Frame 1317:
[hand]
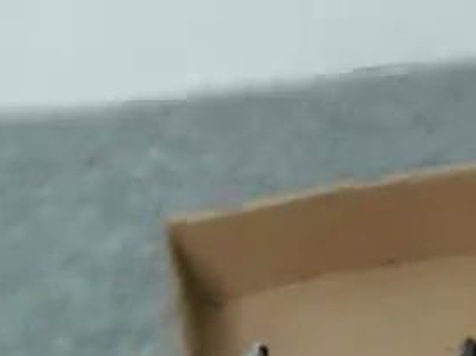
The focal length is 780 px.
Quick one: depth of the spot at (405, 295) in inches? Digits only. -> 14.0
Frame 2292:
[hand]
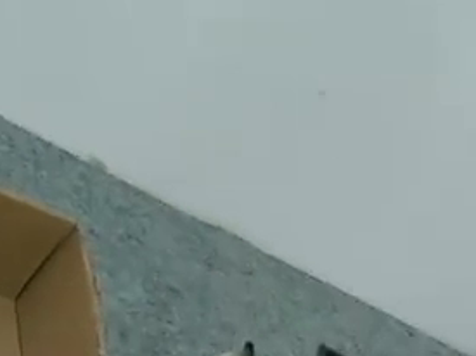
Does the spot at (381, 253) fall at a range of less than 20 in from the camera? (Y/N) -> N
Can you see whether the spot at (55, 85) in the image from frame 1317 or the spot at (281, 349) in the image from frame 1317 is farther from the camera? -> spot at (55, 85) in the image from frame 1317
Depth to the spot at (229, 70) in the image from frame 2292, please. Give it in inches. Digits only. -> 22.9
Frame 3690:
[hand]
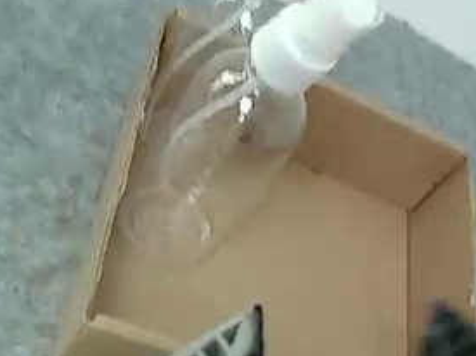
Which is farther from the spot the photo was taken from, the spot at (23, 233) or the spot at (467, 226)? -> spot at (467, 226)
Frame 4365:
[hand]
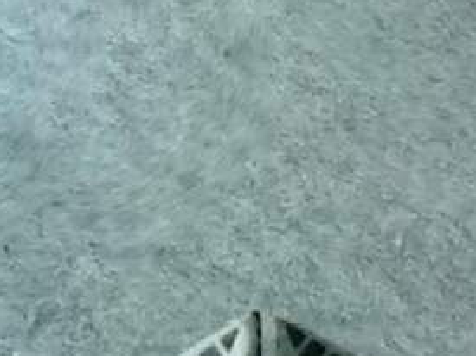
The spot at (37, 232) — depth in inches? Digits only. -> 10.2
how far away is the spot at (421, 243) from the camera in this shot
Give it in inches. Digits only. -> 12.7
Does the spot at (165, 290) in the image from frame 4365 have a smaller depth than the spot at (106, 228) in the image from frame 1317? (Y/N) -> Y
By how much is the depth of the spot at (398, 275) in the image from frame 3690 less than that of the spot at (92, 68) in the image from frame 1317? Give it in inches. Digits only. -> 6.9
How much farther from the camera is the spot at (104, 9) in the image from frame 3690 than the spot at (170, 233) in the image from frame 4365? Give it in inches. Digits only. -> 3.1
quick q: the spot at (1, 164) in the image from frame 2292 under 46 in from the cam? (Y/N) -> Y
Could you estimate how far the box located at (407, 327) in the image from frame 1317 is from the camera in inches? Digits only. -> 13.4
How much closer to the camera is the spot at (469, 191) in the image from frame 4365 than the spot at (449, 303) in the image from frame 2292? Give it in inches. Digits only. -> 17.0
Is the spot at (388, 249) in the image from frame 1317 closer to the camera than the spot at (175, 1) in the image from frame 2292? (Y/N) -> Y
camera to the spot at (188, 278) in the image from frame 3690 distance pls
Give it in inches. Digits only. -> 12.5
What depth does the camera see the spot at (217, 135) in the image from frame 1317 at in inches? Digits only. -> 20.0
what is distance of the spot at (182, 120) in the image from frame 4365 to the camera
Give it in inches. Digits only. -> 12.3
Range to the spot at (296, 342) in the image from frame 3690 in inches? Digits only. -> 12.5
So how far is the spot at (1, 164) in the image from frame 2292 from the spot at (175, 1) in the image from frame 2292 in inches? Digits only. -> 6.1
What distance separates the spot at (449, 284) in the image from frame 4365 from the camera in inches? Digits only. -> 12.5
